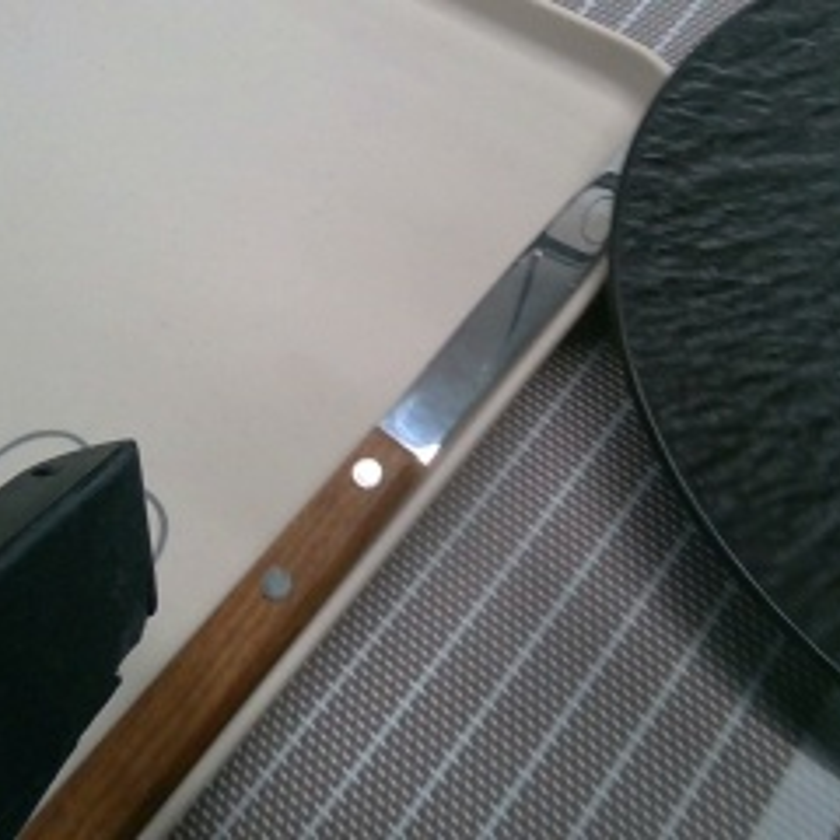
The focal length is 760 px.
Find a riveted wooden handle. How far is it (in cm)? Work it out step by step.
Location: (124, 782)
Edges: (201, 630), (259, 680)
Apparent size = √((259 - 201)² + (680 - 630)²) = 77 px
Actual size ≈ 1.4 cm
Distance = focal length × actual size / apparent size = 760 × 1.4 / 77 = 13.8 cm
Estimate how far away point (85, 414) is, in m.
0.174
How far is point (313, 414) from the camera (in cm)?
17.2
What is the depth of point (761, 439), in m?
0.145
